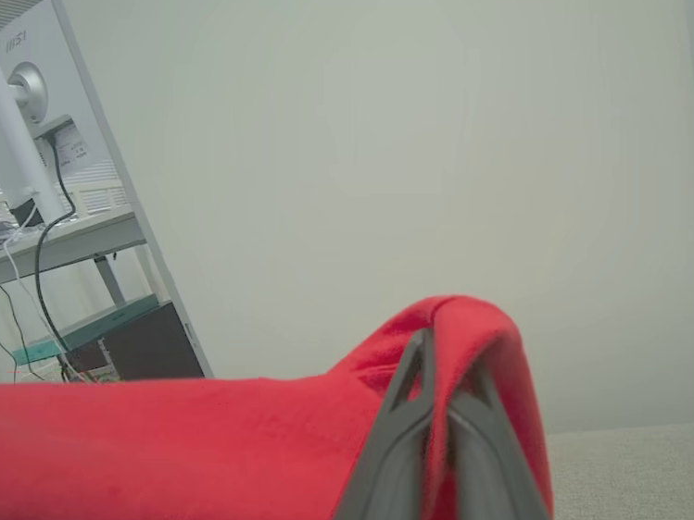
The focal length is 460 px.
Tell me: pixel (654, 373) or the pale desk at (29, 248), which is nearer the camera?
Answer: Pixel (654, 373).
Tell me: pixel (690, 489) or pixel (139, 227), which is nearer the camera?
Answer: Pixel (690, 489).
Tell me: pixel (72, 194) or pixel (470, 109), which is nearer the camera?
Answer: Pixel (470, 109).
